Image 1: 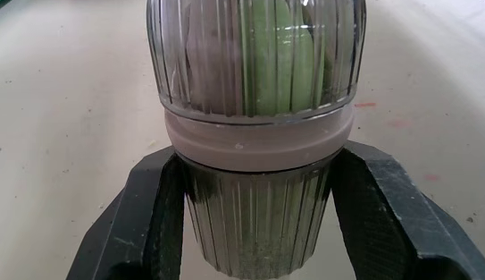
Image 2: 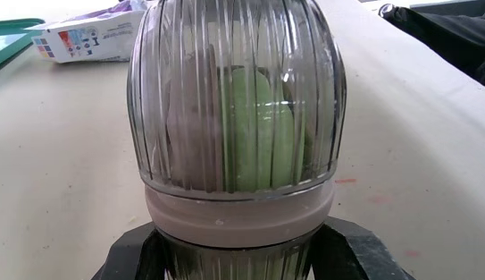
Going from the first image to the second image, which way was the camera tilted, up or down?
up
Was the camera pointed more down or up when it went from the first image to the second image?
up
